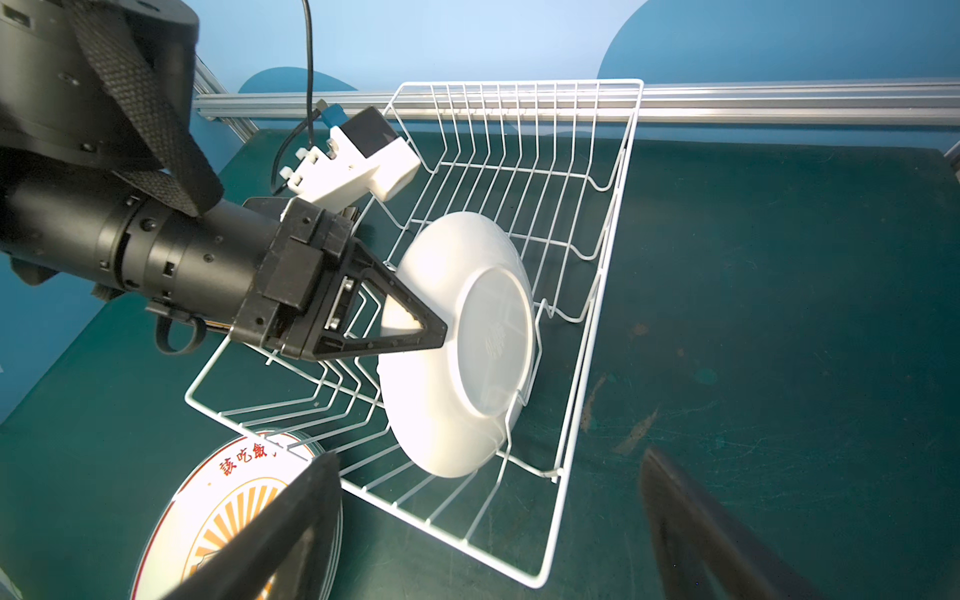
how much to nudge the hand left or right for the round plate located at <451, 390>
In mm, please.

22 mm left.

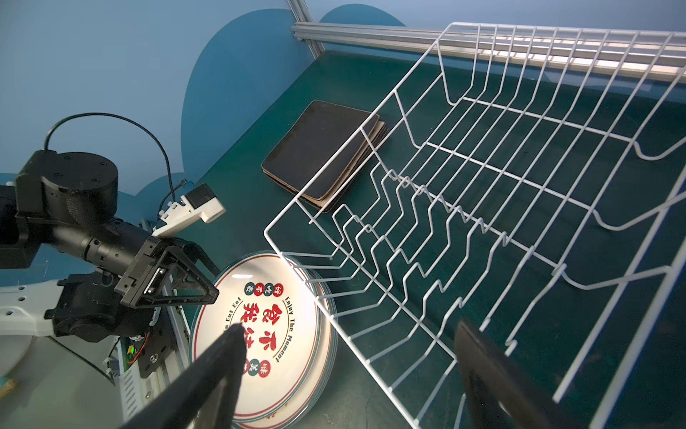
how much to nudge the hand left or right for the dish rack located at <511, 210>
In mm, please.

218 mm right.

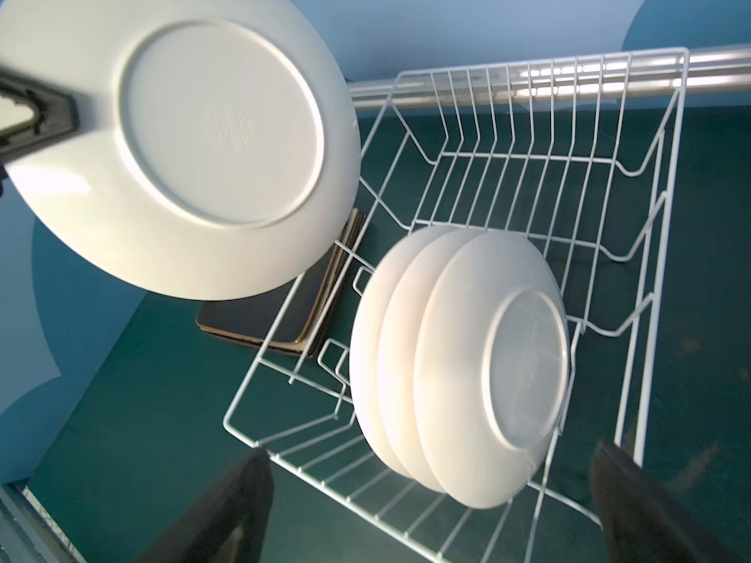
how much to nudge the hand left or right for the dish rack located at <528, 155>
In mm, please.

137 mm right.

